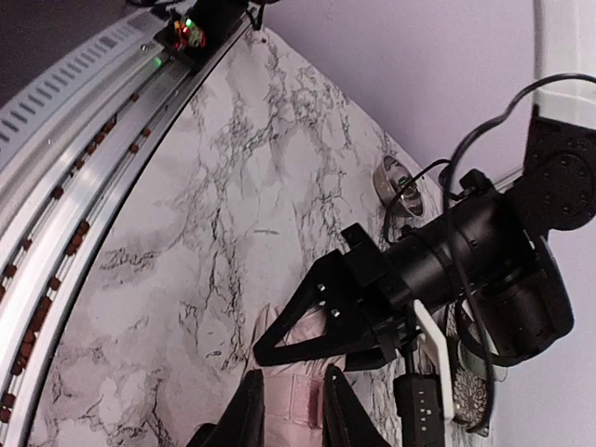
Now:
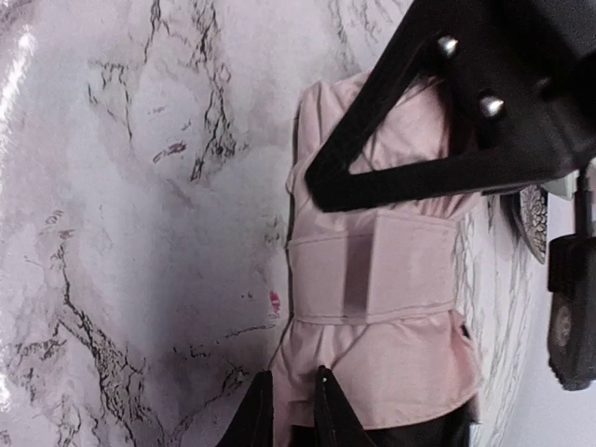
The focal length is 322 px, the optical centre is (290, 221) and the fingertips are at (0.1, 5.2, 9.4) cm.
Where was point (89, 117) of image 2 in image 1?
[178, 329]
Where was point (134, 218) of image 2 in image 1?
[193, 381]
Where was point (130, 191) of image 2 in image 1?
[193, 368]
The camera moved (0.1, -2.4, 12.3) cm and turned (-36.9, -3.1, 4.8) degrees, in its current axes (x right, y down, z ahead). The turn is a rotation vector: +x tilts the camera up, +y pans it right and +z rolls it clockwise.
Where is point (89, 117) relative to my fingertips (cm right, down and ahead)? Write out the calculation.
In image 1: (178, 329)
Lens distortion: too large to triangulate
Depth by eye ~ 8.5 cm
Right of the camera ~ -6.4 cm
Down from the camera ~ -3.3 cm
From the fingertips = (right, down, depth) - fingertips = (-6.4, -3.3, 8.5) - (0.1, 5.2, 9.4) = (-6.5, -8.5, -0.9) cm
Is that point where the fingertips would close? no
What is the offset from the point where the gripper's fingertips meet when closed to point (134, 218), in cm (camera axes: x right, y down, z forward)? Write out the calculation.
In image 1: (193, 381)
Lens distortion: significant, but it mostly cancels in the depth
Corrected for the turn = (193, 381) rotated by (36.9, 3.1, -4.8) degrees = (224, 167)
Parallax in x = 224 - 134 = 90 px
Pixels from centre = 224 - 290 = -66 px
Depth = (focal length * move right - pixels from centre * move ahead) / parallax = (322 * 0.1 - (-66) * 12.3) / 90 = (32.2 - (-811.8)) / 90 = 844 / 90 = 9.4 cm
Right of the camera ~ -4.9 cm
Down from the camera ~ -0.1 cm
From the fingertips = (right, down, depth) - fingertips = (-4.9, -0.1, 9.4) - (0.1, 5.2, 9.4) = (-5.0, -5.3, 0.0) cm
Is that point where the fingertips would close? no
